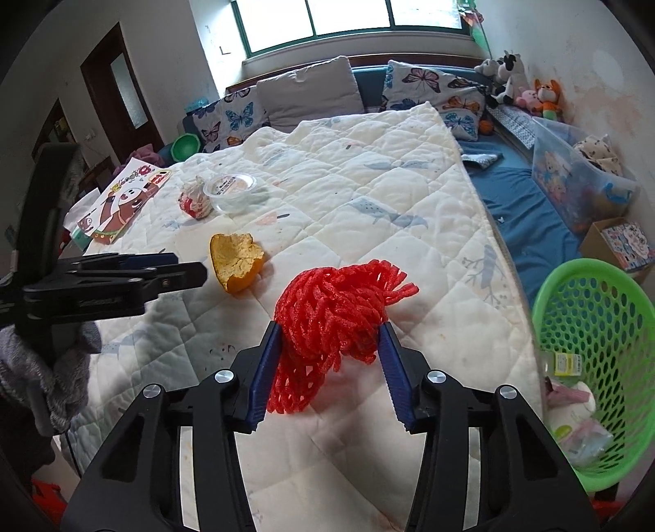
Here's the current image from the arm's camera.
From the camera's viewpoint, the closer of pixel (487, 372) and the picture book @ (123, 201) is pixel (487, 372).
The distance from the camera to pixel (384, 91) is 1.17 meters.
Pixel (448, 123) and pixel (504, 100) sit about 0.39 meters from each other.
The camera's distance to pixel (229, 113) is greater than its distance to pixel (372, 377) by 1.21 meters.
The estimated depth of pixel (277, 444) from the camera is 0.12 meters.
